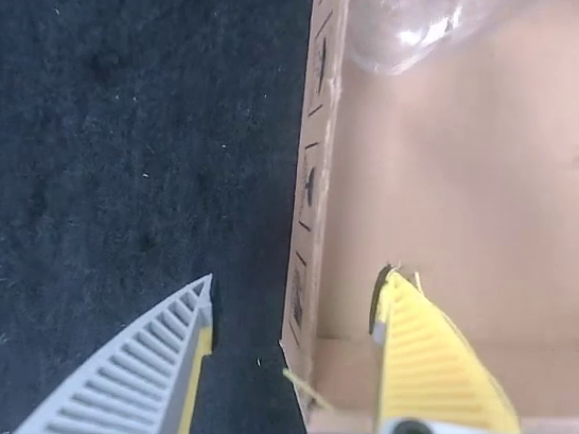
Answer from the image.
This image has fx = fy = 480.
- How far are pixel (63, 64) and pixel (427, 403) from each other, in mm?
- My estimate is 136mm.
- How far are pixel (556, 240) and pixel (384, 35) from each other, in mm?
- My estimate is 95mm.
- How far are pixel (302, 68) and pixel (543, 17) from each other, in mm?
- My estimate is 86mm.
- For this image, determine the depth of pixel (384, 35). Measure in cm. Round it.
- Close to 16cm.
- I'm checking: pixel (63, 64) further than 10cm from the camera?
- Yep
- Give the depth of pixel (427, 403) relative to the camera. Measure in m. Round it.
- The camera is 0.09m from pixel (427, 403).
